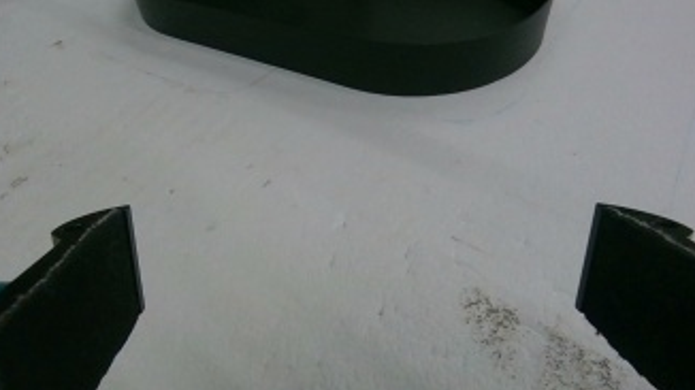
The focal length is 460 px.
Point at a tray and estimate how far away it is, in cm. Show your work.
Position in the image: (414, 22)
Edge pixels: (146, 22), (544, 22)
Size in the image = 544 − 146 = 398 px
True size ≈ 24.9 cm
Depth = focal length × true size / size in the image = 460 × 24.9 / 398 = 28.8 cm
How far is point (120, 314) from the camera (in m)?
0.082
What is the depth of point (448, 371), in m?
0.142
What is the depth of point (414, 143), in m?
0.215
